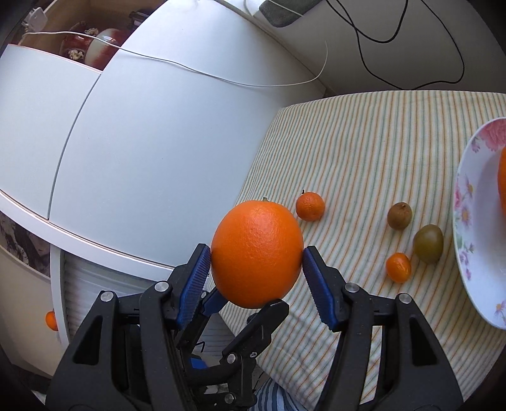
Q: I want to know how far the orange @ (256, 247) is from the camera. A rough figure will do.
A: approx. 10 cm
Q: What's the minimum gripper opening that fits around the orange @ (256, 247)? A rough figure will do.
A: approx. 6 cm
